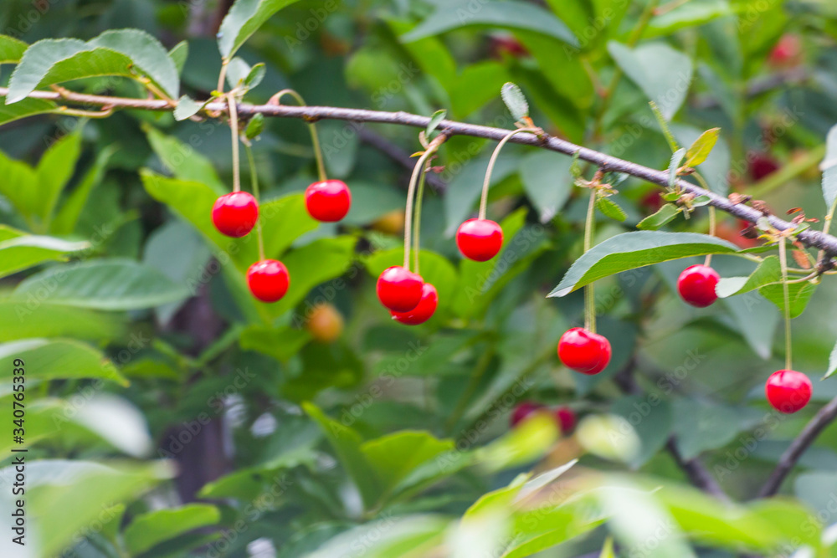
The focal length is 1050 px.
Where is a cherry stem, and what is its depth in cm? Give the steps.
Location: (587, 246)
Edges: (589, 331), (591, 187)
Apparent size = sqrt((591 - 589)**2 + (331 - 187)**2) = 144 px
Physical size ~ 5.3 cm
Distance = focal length * physical size / apparent size = 1050 * 5.3 / 144 = 38.6 cm
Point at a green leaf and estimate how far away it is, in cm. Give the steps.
Location: (636, 254)
Edges: (547, 294), (733, 244)
Apparent size = sqrt((733 - 547)**2 + (294 - 244)**2) = 193 px
Physical size ~ 6.3 cm
Distance = focal length * physical size / apparent size = 1050 * 6.3 / 193 = 34.3 cm
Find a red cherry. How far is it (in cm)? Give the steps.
Location: (584, 350)
Edges: (559, 340), (609, 361)
Apparent size = sqrt((609 - 559)**2 + (361 - 340)**2) = 54 px
Physical size ~ 2.0 cm
Distance = focal length * physical size / apparent size = 1050 * 2.0 / 54 = 38.9 cm
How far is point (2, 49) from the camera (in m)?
0.388
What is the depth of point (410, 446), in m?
0.475
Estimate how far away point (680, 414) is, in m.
0.564
